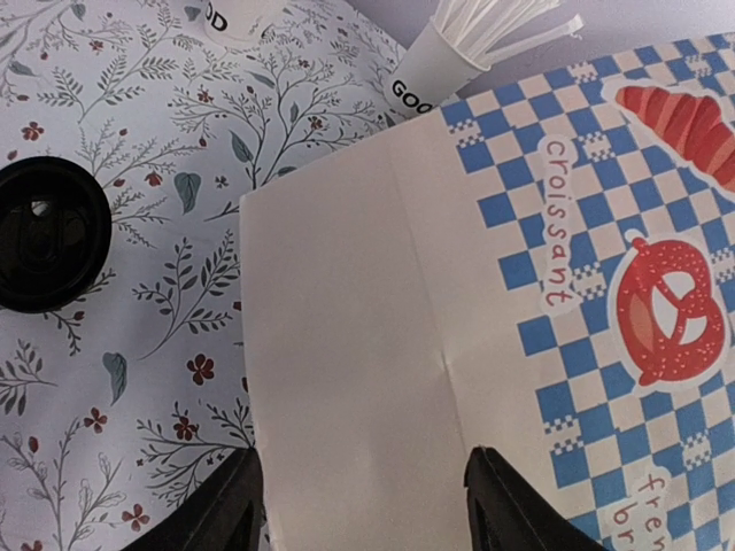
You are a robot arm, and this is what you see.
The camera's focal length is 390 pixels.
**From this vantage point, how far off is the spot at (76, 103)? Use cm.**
21.4 cm

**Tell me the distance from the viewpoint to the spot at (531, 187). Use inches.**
5.6 in

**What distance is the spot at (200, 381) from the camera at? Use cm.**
20.3 cm

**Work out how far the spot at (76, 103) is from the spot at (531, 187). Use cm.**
29.7 cm

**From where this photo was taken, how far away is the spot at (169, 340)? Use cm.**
20.2 cm

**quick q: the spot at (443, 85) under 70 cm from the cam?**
yes

